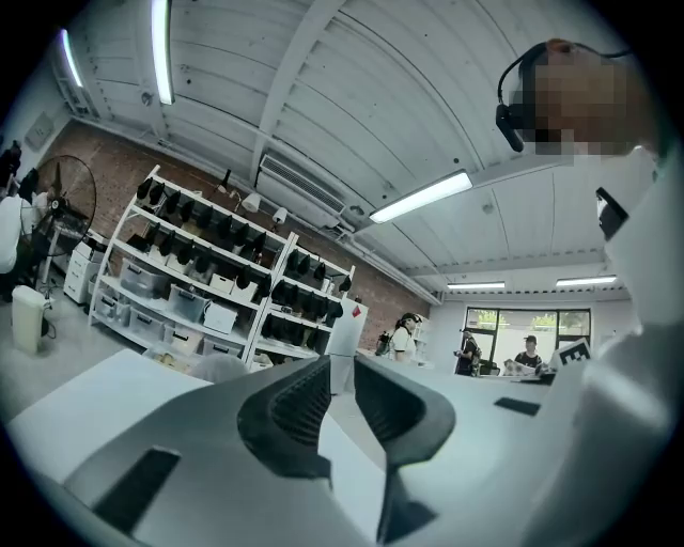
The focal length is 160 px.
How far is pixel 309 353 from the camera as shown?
2.207 metres

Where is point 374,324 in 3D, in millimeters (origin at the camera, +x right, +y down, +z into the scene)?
(825, 1248, 3916)

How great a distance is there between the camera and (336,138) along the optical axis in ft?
5.373

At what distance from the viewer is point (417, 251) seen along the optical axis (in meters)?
3.432

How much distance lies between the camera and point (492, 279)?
3199 mm

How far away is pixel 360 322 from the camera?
2.754m

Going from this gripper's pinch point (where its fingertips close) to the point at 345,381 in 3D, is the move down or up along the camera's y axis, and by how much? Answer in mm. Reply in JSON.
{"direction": "down", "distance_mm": 1830}

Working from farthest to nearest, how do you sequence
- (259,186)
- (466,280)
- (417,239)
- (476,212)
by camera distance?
(466,280), (417,239), (259,186), (476,212)

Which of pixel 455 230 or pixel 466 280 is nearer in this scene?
pixel 455 230

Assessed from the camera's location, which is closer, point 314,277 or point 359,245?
point 314,277

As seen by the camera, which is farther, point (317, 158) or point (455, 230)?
point (455, 230)

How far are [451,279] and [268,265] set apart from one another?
4.502 metres

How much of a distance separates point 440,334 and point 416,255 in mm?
2881

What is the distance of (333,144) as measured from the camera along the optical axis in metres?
1.736

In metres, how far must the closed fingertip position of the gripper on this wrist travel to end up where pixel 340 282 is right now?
2.823

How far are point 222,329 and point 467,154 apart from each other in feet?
11.217

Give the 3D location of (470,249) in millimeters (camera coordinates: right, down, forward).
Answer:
(2506, -489, 2643)

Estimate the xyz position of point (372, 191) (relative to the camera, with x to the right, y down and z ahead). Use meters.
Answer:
(0.476, -1.283, 2.321)

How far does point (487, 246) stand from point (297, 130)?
11.713 ft

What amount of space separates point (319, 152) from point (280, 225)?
147.5 cm

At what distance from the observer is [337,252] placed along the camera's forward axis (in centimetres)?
344.3

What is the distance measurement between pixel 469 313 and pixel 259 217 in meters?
6.124

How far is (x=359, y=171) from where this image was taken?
2035 mm

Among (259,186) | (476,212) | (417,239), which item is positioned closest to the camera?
(476,212)

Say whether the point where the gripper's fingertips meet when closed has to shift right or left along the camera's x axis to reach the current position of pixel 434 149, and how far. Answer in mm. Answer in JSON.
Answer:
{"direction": "right", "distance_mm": 1010}

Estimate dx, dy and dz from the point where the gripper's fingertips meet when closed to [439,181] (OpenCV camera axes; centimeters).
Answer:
(96.6, -98.5, 122.5)

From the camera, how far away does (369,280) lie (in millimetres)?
3880
